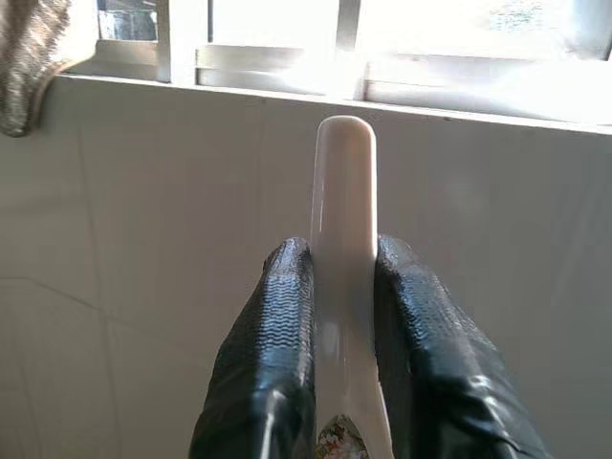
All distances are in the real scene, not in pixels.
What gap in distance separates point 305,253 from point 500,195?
0.14 metres

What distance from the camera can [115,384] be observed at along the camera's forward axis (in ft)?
1.40

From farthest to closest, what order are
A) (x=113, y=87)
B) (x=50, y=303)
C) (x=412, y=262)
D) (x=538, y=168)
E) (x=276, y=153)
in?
(x=50, y=303)
(x=113, y=87)
(x=276, y=153)
(x=538, y=168)
(x=412, y=262)

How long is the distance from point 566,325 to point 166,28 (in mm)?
357

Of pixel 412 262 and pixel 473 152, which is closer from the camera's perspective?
pixel 412 262

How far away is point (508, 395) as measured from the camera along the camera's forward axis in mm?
56

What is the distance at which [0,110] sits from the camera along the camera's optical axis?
1.152 ft

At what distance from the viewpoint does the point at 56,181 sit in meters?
0.37

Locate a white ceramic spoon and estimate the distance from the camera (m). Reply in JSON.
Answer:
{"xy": [344, 240], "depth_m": 0.091}

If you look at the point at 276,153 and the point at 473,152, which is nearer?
the point at 473,152

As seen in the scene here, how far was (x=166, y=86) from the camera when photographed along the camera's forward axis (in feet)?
0.92

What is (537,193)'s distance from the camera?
18.7cm

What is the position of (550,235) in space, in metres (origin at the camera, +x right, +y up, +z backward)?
(0.119, -0.005, -0.189)

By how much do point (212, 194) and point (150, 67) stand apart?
0.18 metres

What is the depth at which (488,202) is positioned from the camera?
0.20 m

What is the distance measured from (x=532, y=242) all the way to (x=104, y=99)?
319 mm

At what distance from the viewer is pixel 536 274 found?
19.6cm

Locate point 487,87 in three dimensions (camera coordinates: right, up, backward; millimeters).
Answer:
(119, 91, -255)
